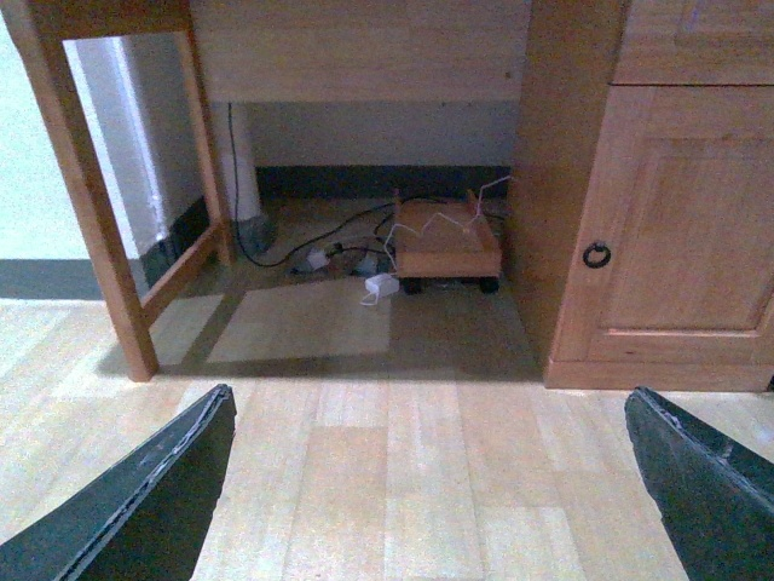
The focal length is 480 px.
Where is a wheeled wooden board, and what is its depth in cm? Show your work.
Position in the image: (448, 257)
Edges: (395, 244), (497, 242)
Span in the image = sqrt((497 - 395)^2 + (244 - 242)^2) = 102 px
Real span ≈ 25.8 cm
Distance = focal length * real span / span in the image = 480 * 25.8 / 102 = 121.4 cm
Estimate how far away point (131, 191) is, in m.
1.062
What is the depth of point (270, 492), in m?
0.712
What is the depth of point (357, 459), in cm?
76.4
